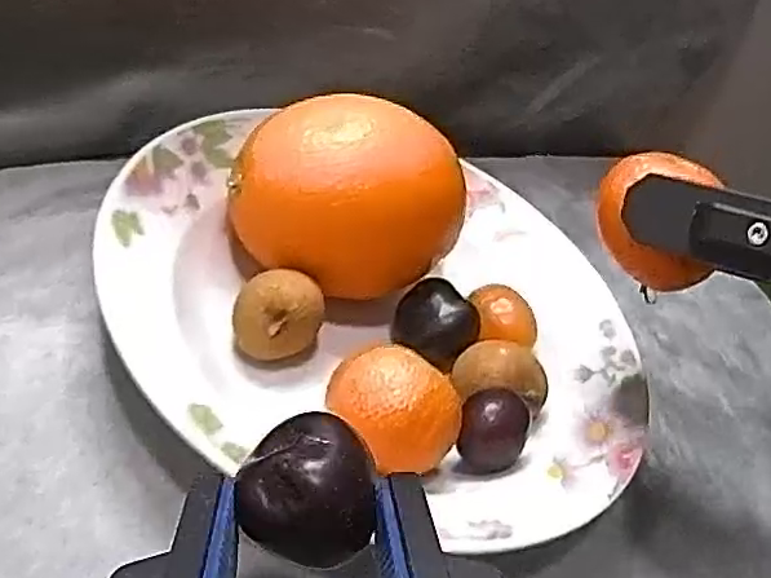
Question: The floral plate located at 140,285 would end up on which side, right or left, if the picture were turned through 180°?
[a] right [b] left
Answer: [a] right

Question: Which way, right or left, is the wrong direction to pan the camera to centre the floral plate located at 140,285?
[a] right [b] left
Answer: [a] right

